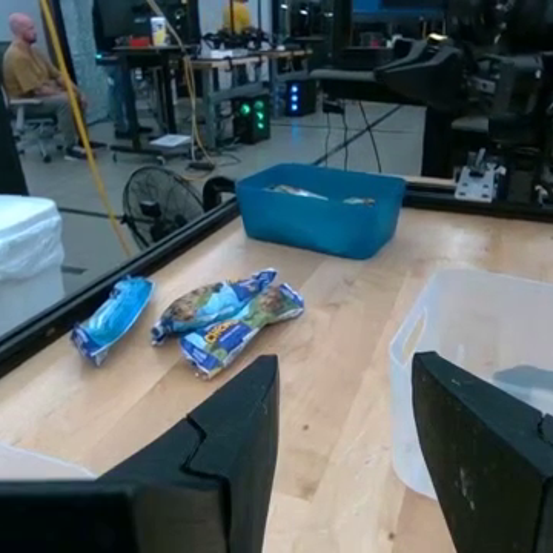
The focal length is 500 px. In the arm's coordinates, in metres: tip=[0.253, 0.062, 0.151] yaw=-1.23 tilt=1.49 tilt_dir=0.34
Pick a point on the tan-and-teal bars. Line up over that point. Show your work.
Tan-and-teal bars: pixel (232, 314)
Spot straight below the gripper: below the picture
Error right in the picture ≈ -0.064 m
Error up in the picture ≈ 0.283 m
Picture right, in the arm's axes = (cos(yaw), sin(yaw)) = (cos(-1.23), sin(-1.23)) = (0.334, -0.942)
Picture up, in the arm's axes = (-sin(yaw), cos(yaw)) = (0.942, 0.334)
Move = error right × picture right + error up × picture up = -0.064 × (0.334, -0.942) + 0.283 × (0.942, 0.334) = (0.245, 0.155) m
New position = tip + move = (0.253, 0.062) + (0.245, 0.155) = (0.498, 0.217) m
Length of the move = √(0.245² + 0.155²) = 0.290 m
Lined up to begin with (within 0.02 m)? 0.290 ≥ 0.02, so no
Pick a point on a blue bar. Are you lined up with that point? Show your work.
Blue bar: pixel (111, 317)
Spot straight below the gripper: below the picture
Error right in the picture ≈ -0.163 m
Error up in the picture ≈ 0.270 m
Picture right, in the arm's axes = (cos(yaw), sin(yaw)) = (cos(-1.23), sin(-1.23)) = (0.334, -0.942)
Picture up, in the arm's axes = (-sin(yaw), cos(yaw)) = (0.942, 0.334)
Move = error right × picture right + error up × picture up = -0.163 × (0.334, -0.942) + 0.270 × (0.942, 0.334) = (0.200, 0.244) m
New position = tip + move = (0.253, 0.062) + (0.200, 0.244) = (0.453, 0.306) m
Length of the move = √(0.200² + 0.244²) = 0.315 m
Lined up (within 0.02 m)? 0.315 ≥ 0.02, so no
